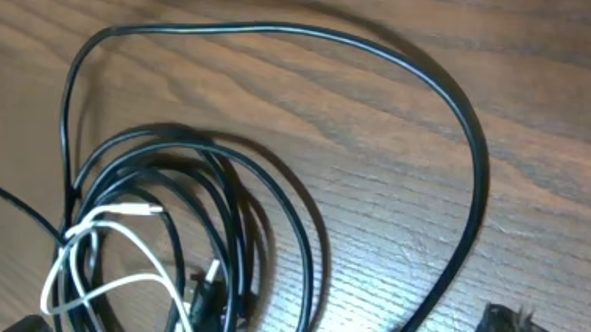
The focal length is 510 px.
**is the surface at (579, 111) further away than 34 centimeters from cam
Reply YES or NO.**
NO.

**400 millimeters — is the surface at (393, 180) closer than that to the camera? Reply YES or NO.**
YES.

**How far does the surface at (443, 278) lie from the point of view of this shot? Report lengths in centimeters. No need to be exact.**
21 centimeters.

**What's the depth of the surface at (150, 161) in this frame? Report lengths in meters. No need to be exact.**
0.28 meters.

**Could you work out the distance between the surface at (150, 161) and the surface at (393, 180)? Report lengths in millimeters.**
137 millimeters.

